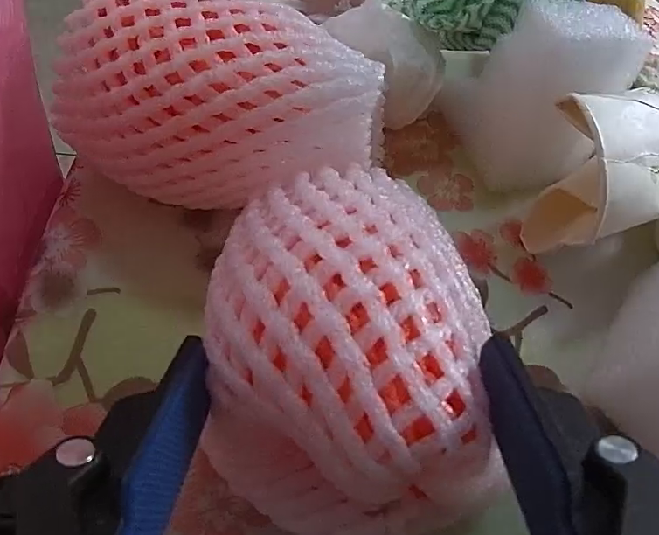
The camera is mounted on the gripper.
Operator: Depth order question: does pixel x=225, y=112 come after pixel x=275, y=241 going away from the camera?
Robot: yes
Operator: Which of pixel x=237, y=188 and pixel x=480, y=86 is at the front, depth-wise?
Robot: pixel x=237, y=188
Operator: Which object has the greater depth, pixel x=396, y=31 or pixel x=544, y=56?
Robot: pixel x=396, y=31
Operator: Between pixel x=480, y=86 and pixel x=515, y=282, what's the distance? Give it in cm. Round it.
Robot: approximately 8 cm
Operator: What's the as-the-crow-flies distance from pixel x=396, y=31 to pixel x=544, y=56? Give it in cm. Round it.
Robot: approximately 6 cm
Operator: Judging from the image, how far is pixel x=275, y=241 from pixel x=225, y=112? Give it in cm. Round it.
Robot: approximately 5 cm
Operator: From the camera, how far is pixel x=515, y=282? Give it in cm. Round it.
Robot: approximately 20 cm
